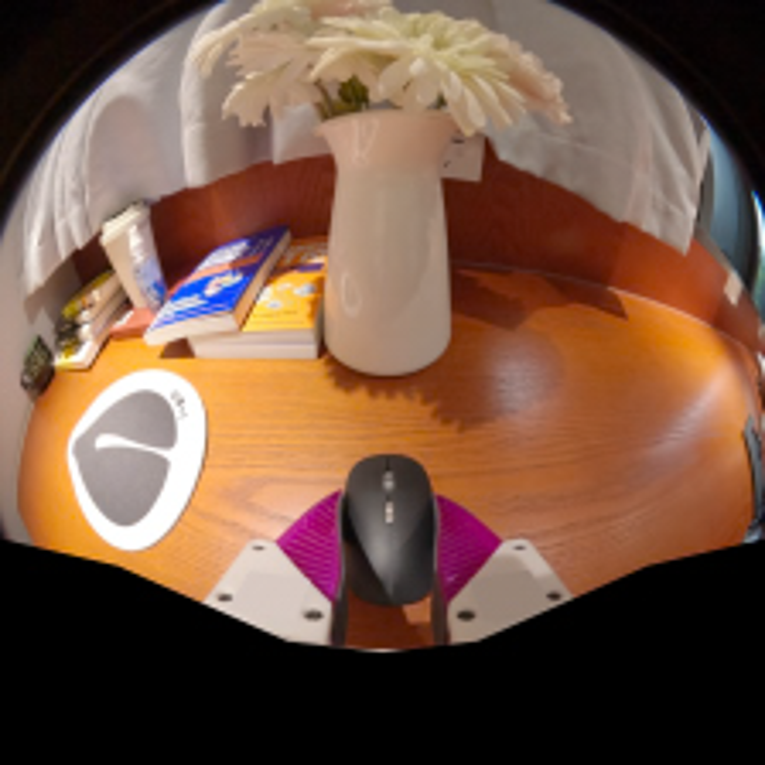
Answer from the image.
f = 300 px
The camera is 0.209 metres above the table.
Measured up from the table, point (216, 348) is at 0.016 metres.
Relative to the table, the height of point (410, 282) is 0.090 metres.
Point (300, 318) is 0.038 metres above the table.
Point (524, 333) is 0.000 metres above the table.
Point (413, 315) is 0.062 metres above the table.
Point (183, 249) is 0.060 metres above the table.
